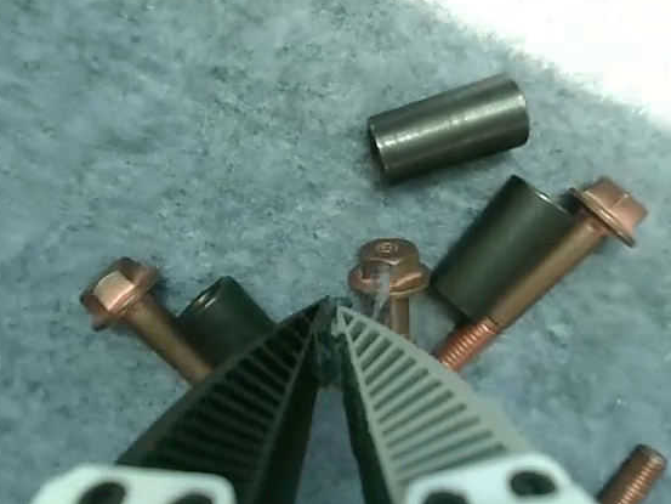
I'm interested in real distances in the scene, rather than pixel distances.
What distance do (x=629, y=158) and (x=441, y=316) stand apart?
0.217 feet

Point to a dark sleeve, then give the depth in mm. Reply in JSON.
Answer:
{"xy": [502, 248], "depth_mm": 135}

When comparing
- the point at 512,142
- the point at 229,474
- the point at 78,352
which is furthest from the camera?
the point at 78,352

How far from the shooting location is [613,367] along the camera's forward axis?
0.531 ft

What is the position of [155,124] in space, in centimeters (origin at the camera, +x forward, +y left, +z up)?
(13.6, 4.4, 3.1)

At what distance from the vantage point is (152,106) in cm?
13.4

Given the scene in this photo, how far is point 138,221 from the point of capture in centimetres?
14.2

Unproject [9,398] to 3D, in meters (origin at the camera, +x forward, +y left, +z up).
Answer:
(0.152, 0.089, -0.040)

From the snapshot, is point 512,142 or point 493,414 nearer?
point 493,414

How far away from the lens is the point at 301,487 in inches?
6.54

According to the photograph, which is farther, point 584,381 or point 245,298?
point 584,381

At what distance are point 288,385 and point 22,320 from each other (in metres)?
0.09

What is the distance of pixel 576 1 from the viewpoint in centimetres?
13.4

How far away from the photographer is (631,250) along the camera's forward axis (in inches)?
5.99

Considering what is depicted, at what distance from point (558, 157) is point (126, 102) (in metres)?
0.11

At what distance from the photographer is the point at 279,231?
0.14 m

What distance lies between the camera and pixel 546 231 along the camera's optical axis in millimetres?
135

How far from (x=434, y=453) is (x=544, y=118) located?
0.10 meters
